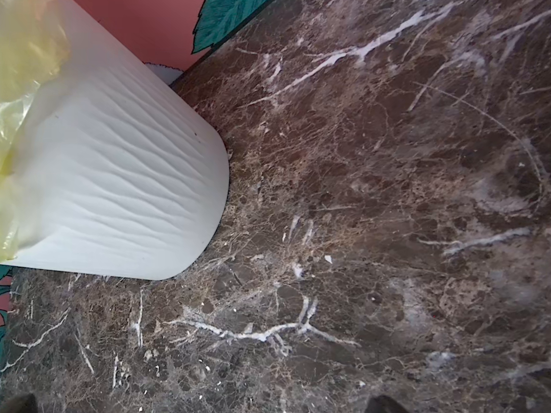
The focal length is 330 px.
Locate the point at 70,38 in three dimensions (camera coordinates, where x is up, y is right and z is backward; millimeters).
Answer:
(112, -145, -211)

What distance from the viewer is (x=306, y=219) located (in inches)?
13.15

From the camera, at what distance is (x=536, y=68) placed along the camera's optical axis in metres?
0.284

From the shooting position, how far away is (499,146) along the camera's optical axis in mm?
280

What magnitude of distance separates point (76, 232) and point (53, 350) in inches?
15.49

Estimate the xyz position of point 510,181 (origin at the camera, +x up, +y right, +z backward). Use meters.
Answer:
(0.014, 0.154, -0.270)

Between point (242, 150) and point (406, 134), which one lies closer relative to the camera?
point (406, 134)

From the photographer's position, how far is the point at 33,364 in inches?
20.06

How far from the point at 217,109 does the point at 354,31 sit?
0.576ft

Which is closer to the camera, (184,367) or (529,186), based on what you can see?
(529,186)

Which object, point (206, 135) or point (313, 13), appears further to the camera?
point (313, 13)

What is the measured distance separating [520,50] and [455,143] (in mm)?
71

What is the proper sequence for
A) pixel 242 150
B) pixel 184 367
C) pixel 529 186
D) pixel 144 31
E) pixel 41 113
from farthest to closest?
1. pixel 144 31
2. pixel 242 150
3. pixel 184 367
4. pixel 529 186
5. pixel 41 113

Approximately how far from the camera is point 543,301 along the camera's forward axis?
24.2 centimetres

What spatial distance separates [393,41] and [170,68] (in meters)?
0.342

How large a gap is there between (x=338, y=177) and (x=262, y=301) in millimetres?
133

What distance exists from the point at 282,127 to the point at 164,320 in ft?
0.841

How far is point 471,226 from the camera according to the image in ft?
0.892

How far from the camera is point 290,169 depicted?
0.359 metres

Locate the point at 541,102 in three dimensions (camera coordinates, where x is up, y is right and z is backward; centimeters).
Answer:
(6.5, 17.3, -27.6)

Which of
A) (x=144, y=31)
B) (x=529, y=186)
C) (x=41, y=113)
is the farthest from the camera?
(x=144, y=31)

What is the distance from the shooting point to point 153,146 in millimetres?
285

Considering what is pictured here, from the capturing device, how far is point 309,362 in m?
0.293
